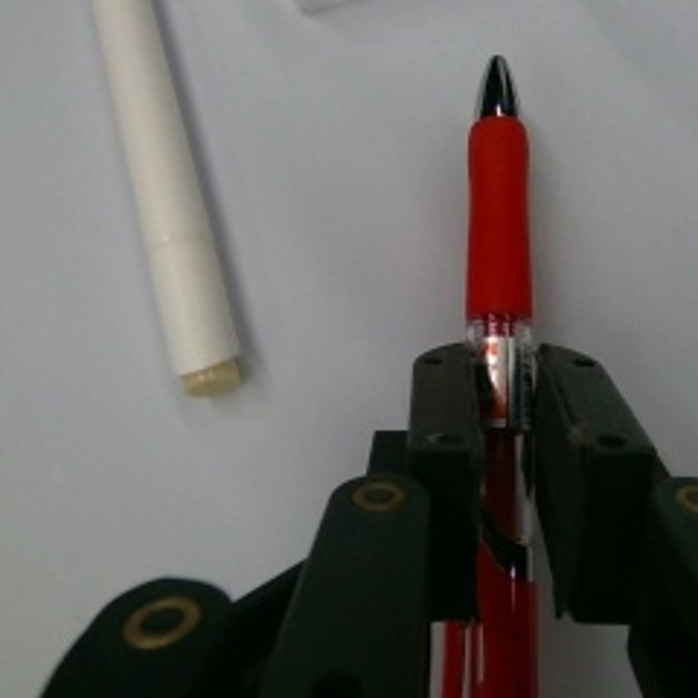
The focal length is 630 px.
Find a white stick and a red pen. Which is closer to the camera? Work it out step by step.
White stick: at (193, 298), depth ≈ 12.0 cm
Red pen: at (492, 647), depth ≈ 8.4 cm
Depths: 8.4 < 12.0
Closer: red pen
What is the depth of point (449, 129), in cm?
13.7
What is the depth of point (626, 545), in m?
0.072
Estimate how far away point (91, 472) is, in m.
0.119
